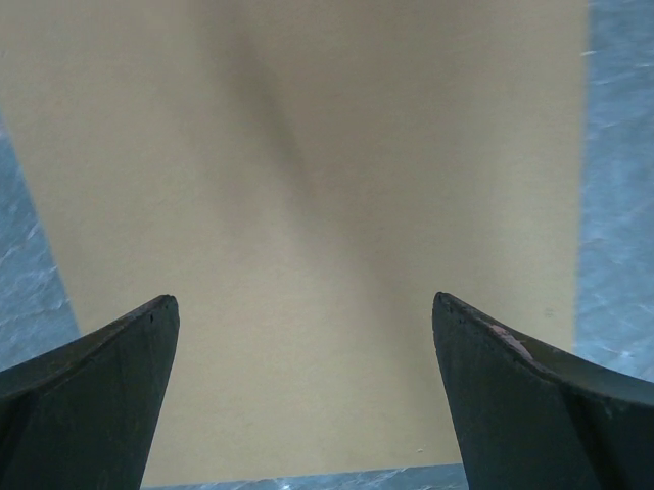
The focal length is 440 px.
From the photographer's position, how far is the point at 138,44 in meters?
0.220

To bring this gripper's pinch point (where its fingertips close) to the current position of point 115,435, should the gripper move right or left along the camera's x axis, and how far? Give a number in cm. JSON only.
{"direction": "left", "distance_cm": 3.9}

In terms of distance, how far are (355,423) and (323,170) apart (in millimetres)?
170

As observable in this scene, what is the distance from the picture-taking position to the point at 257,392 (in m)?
0.289

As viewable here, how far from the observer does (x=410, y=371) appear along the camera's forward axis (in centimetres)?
28.3

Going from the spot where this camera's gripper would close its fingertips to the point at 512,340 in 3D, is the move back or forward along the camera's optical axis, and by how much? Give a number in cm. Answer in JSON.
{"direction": "back", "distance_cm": 4.8}

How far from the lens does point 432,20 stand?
218 mm

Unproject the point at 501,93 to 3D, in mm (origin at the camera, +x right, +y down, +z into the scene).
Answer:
(89, -77, 228)

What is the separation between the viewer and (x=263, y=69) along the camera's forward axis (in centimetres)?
22.4

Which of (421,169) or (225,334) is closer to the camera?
(421,169)

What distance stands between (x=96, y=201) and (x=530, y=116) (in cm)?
24.1

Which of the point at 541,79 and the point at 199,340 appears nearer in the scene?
the point at 541,79

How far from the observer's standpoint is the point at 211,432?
30.0 centimetres

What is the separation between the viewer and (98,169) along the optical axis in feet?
0.790

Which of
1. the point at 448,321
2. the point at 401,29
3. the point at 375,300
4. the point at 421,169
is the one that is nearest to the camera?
the point at 448,321

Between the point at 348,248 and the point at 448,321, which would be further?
the point at 348,248

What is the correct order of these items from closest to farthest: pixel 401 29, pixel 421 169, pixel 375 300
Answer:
1. pixel 401 29
2. pixel 421 169
3. pixel 375 300

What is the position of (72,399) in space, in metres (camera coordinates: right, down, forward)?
(-0.047, 0.028, 0.078)

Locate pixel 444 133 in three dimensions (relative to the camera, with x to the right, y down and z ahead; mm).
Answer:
(61, -59, 235)

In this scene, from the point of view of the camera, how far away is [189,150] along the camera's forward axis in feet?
0.778

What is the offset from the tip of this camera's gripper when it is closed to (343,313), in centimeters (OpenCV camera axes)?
(1.8, 2.3, 12.0)

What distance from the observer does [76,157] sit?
9.39 inches

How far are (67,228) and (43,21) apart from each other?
110 mm

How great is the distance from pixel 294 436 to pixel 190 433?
73 mm

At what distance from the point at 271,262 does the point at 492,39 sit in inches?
6.47

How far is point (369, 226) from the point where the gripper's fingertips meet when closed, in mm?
111

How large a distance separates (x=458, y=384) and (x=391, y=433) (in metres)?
0.198
